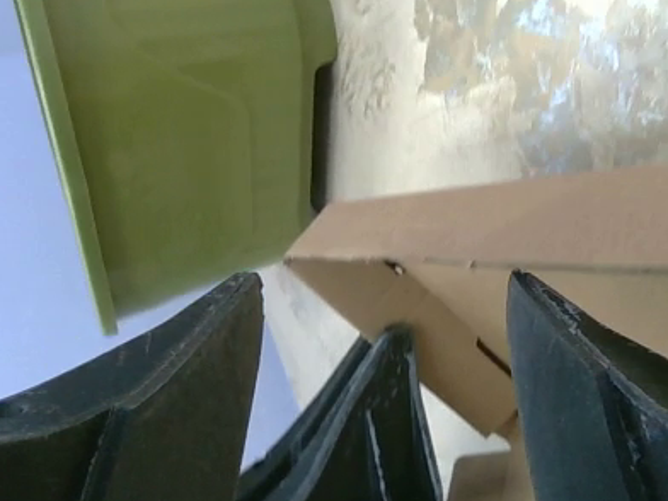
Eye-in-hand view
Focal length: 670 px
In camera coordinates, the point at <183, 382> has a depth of 96 millimeters.
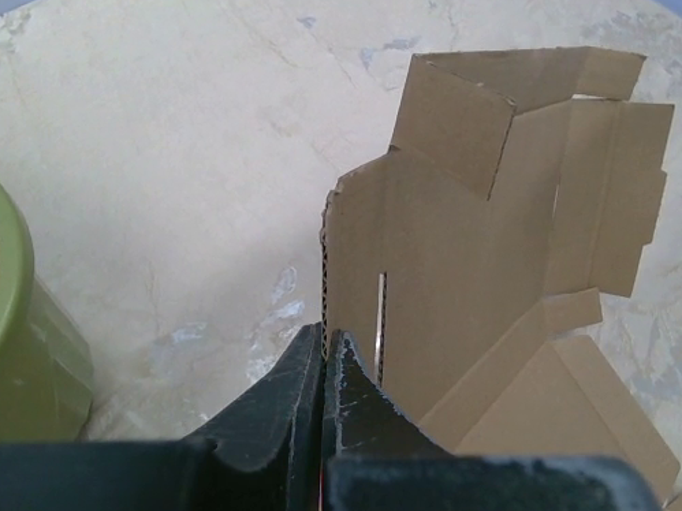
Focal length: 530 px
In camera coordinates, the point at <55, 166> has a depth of 417 millimeters.
